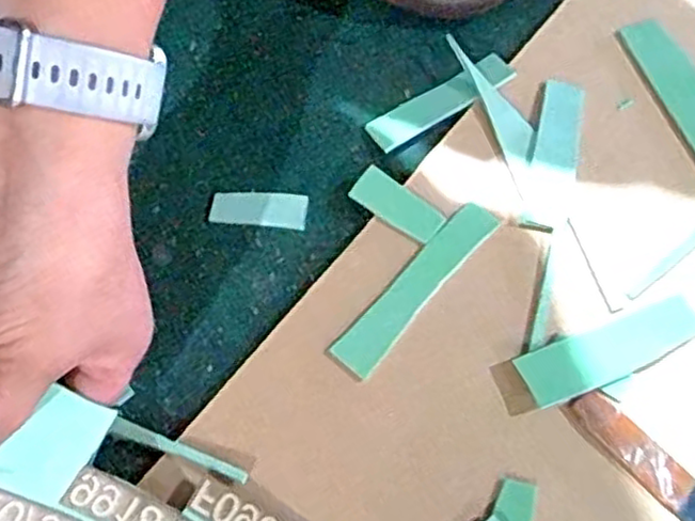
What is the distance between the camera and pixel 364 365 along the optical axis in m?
0.34

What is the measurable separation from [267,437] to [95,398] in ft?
0.26

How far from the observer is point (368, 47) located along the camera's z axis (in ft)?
1.37

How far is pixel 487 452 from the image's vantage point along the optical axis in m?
0.32

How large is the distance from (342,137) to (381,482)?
7.24 inches

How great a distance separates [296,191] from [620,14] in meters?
0.22

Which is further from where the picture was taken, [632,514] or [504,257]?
[504,257]

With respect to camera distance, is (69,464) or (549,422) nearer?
(69,464)

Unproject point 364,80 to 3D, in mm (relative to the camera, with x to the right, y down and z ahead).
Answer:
(10, -103, 414)

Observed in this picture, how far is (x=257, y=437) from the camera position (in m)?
0.32

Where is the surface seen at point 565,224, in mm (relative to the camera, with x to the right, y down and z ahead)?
(111, -18, 367)

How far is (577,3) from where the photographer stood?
1.398ft

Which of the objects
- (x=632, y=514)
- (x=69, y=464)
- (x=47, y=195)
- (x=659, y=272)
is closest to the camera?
(x=47, y=195)

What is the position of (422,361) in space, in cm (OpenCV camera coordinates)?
(3.5, 4.8, 34.1)

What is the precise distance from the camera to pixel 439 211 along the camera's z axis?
1.207ft

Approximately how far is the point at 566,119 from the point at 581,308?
0.349 feet

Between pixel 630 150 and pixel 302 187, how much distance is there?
0.588ft

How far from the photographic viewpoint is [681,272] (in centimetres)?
36.0

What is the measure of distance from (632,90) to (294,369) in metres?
0.25

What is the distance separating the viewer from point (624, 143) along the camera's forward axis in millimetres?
395

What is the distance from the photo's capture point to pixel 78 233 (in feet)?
0.73

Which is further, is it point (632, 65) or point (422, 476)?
point (632, 65)

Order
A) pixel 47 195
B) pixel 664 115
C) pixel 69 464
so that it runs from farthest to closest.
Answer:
pixel 664 115 → pixel 69 464 → pixel 47 195
